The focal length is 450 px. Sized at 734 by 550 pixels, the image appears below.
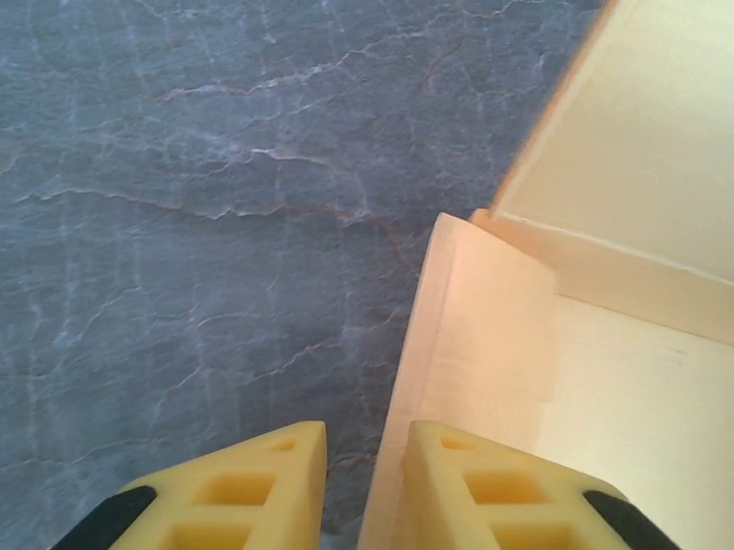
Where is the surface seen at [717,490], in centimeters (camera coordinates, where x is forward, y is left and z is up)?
(14.1, -11.2, -6.8)

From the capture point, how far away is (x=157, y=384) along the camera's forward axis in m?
0.128

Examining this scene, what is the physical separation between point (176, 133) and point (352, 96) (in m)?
0.059

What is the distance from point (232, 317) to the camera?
135mm

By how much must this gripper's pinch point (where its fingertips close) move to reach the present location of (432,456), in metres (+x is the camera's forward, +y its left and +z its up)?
(-0.020, -0.011, 0.005)

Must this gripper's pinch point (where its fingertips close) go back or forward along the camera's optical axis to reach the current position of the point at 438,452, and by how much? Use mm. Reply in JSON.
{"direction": "back", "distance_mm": 18}

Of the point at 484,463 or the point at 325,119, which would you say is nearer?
the point at 484,463

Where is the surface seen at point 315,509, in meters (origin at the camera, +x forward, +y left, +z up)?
(0.082, 0.008, -0.043)

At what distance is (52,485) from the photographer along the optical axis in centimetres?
12.0

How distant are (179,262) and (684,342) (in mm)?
164

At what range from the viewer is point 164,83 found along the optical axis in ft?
0.477

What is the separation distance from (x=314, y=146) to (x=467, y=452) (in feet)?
0.354

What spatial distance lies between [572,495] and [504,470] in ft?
0.036

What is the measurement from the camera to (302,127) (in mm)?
149

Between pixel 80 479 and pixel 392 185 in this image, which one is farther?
pixel 392 185

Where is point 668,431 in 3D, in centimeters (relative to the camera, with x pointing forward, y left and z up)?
(14.2, -9.7, -4.9)

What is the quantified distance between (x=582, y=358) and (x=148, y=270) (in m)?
0.135

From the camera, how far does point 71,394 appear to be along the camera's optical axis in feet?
0.409

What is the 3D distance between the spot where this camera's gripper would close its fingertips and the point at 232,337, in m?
0.059

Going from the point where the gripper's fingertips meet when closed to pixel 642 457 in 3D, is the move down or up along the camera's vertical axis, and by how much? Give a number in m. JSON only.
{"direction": "down", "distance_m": 0.022}

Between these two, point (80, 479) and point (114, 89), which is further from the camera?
point (114, 89)

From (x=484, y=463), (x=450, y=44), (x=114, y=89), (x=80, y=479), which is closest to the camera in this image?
(x=484, y=463)

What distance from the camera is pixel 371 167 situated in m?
0.150

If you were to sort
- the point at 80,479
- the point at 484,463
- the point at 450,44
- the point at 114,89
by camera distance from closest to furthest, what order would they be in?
the point at 484,463, the point at 80,479, the point at 114,89, the point at 450,44

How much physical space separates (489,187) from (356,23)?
75 millimetres

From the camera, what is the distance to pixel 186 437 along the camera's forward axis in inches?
4.99

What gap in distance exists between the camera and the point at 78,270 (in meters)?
0.131
